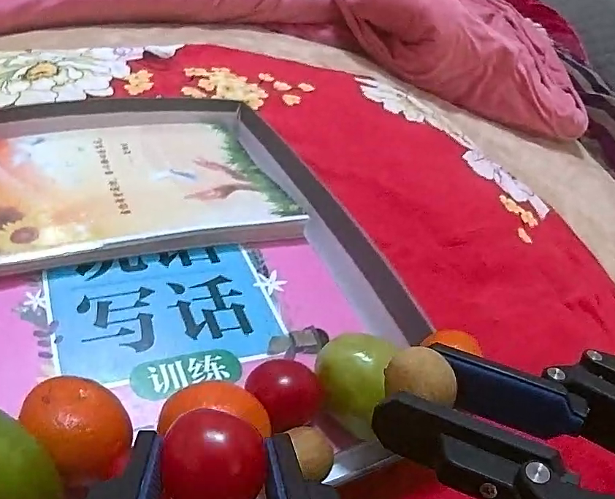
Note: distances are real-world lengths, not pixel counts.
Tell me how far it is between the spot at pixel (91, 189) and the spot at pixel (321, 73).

Approximately 0.360 metres.

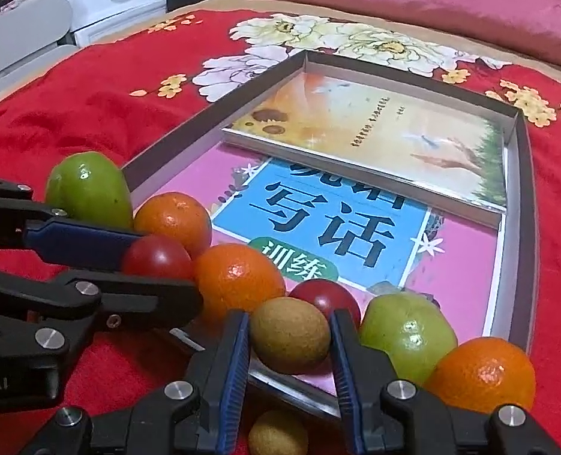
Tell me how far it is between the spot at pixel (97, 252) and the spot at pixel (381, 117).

Approximately 0.235 metres.

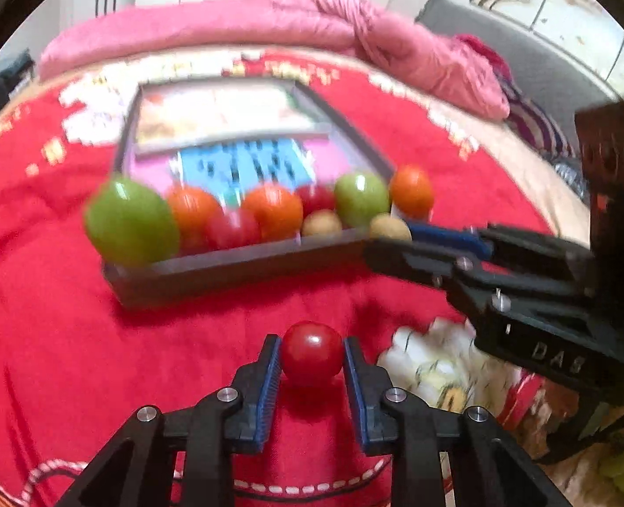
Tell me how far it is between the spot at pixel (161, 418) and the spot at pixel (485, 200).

Approximately 0.393 metres.

